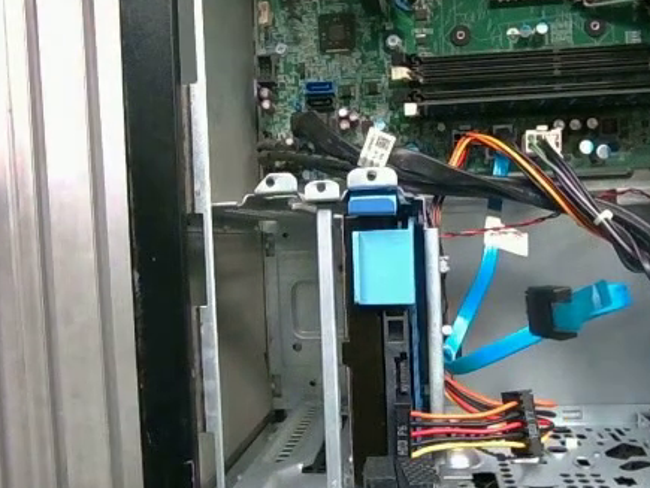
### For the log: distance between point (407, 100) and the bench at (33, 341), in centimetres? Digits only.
29.1

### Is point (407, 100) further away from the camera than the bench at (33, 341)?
no

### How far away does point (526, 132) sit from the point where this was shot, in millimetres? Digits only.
311

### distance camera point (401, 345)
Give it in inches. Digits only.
8.3

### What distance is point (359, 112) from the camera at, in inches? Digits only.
13.7

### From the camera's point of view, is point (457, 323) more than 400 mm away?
no

